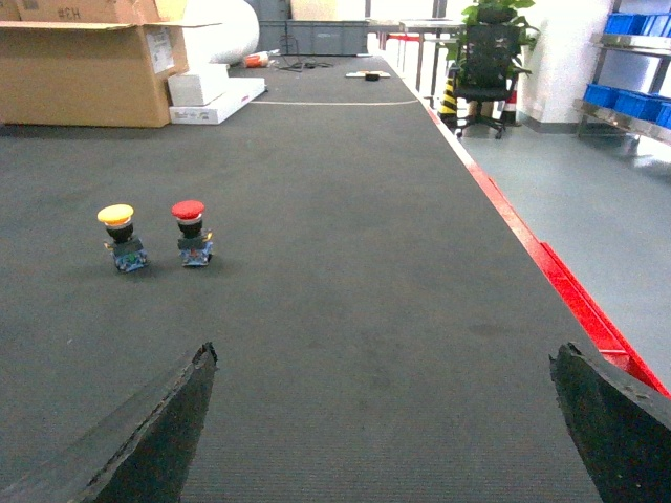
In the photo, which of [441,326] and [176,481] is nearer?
[176,481]

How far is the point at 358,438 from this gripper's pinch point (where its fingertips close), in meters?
0.258

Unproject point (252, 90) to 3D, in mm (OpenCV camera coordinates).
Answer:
(-316, -593, 1463)

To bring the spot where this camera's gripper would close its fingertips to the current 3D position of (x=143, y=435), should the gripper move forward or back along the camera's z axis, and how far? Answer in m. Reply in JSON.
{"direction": "back", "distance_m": 0.031}

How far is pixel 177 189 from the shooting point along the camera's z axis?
78.0cm

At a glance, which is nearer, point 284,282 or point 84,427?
point 84,427

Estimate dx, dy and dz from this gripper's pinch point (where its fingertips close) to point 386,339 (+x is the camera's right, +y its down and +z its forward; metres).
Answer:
(0.035, 0.057, 0.327)

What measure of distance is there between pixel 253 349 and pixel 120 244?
0.229 meters

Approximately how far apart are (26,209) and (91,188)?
0.368ft

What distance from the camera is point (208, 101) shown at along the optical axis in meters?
1.190

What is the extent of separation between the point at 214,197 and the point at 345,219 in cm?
24.7

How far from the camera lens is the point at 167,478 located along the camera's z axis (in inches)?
3.14

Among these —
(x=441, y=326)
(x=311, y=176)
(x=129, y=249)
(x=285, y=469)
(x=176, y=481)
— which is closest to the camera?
(x=176, y=481)

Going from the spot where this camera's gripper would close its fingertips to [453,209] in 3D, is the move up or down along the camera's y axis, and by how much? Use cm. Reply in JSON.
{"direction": "up", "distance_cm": 11.1}

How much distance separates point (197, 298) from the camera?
483mm

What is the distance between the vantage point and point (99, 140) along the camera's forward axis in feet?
3.401

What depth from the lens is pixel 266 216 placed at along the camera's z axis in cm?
67.9

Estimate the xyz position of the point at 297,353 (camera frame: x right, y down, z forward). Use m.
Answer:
(-0.044, 0.090, 0.408)

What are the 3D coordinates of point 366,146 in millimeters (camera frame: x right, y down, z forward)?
(56, -277, 1018)

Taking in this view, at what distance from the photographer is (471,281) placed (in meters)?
0.524

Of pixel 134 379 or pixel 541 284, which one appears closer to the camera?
pixel 134 379

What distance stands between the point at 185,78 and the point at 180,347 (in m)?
0.970

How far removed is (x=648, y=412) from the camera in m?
0.076

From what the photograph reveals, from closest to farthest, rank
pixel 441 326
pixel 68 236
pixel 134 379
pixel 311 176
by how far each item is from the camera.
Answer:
pixel 134 379
pixel 441 326
pixel 68 236
pixel 311 176

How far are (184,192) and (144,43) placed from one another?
541 mm

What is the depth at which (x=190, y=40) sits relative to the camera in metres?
1.510

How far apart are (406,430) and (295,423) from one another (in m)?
0.090
